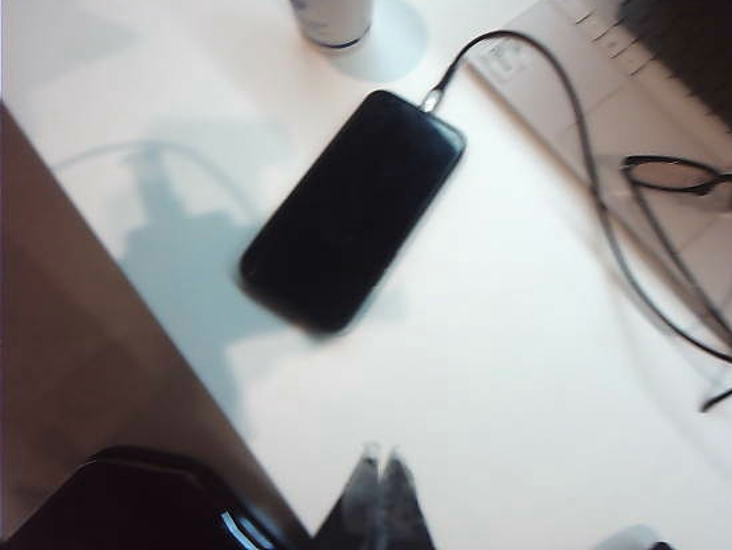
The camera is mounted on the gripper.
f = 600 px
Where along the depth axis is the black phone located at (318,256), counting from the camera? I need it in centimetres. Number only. 38.8
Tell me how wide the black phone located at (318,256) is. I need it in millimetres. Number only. 80
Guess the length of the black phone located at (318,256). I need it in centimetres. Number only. 16.6
